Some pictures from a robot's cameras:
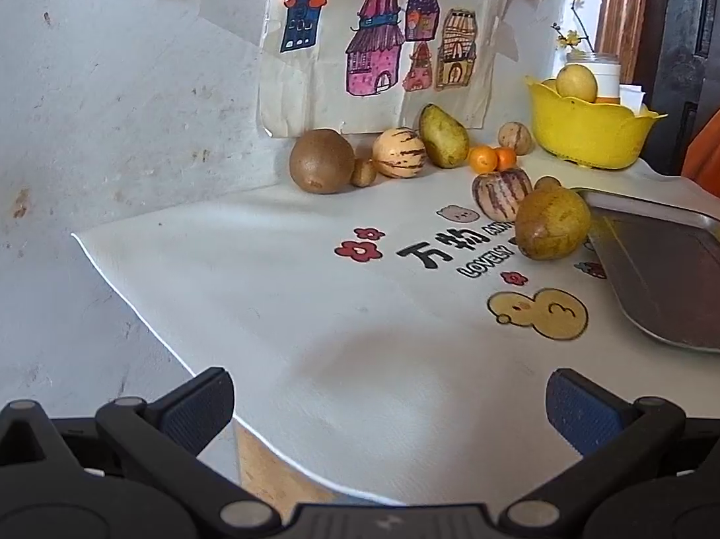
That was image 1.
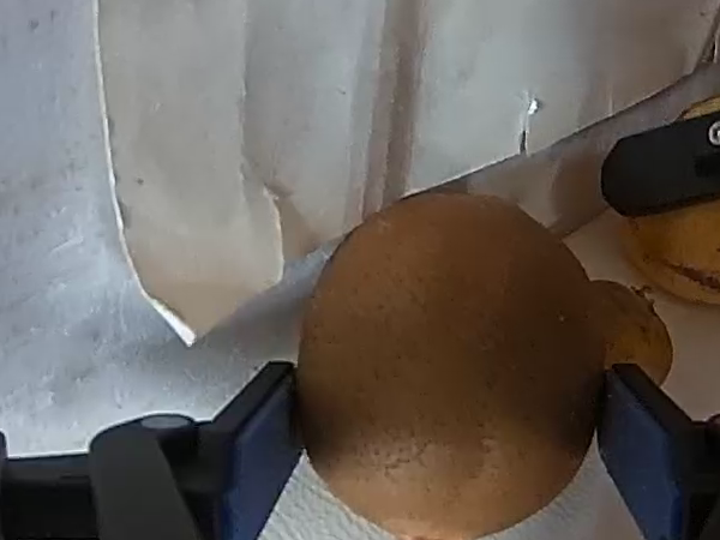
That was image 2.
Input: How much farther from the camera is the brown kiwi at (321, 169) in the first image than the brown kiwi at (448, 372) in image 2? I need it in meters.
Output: 0.267 metres
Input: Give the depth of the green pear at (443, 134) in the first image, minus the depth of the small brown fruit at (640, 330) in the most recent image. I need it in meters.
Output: 0.343 metres
